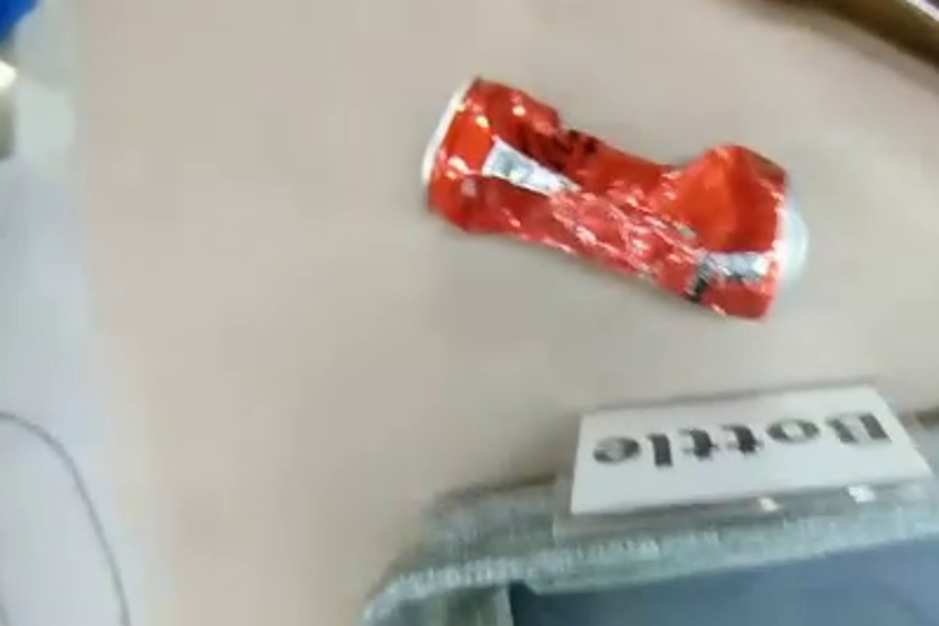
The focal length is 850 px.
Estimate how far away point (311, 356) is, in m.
0.32
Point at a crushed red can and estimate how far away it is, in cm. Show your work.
Position in the image: (707, 227)
Endpoints: (436, 136), (804, 253)
Apparent size = √((804 - 436)² + (253 - 136)²) = 386 px
Real size ≈ 12.6 cm
Distance from the camera = focal length × real size / apparent size = 850 × 12.6 / 386 = 27.7 cm
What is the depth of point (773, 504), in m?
0.24
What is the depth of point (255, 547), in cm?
33.1
